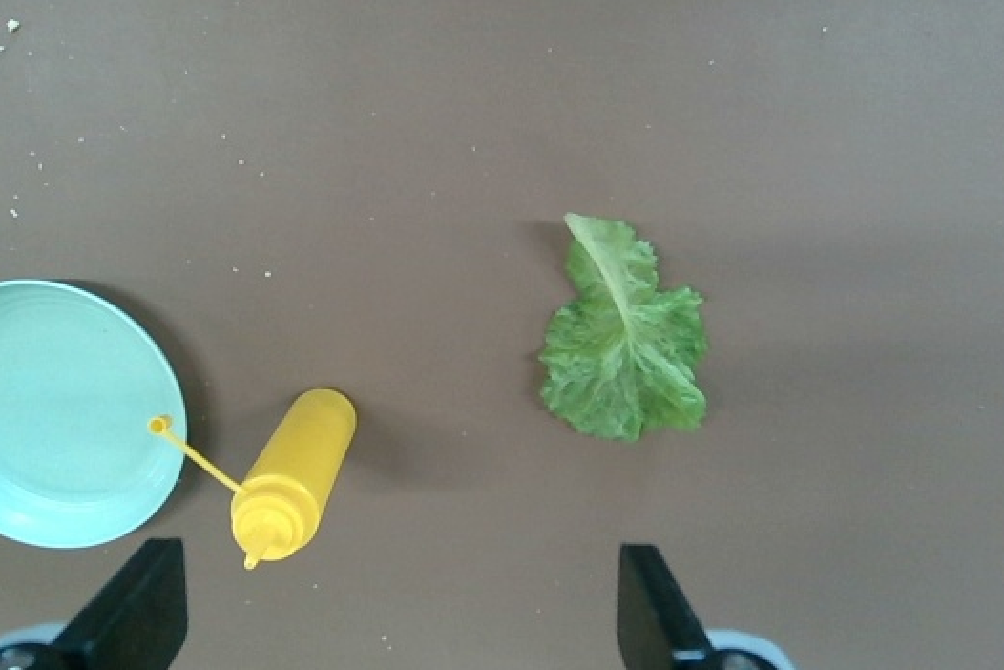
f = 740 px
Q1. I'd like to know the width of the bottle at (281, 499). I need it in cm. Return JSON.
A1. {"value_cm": 4.5}

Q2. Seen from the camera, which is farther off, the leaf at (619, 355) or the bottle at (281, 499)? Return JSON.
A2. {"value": "leaf"}

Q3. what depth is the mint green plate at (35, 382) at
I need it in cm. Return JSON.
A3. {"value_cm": 52.6}

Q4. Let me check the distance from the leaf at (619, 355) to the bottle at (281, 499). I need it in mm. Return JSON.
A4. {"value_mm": 237}

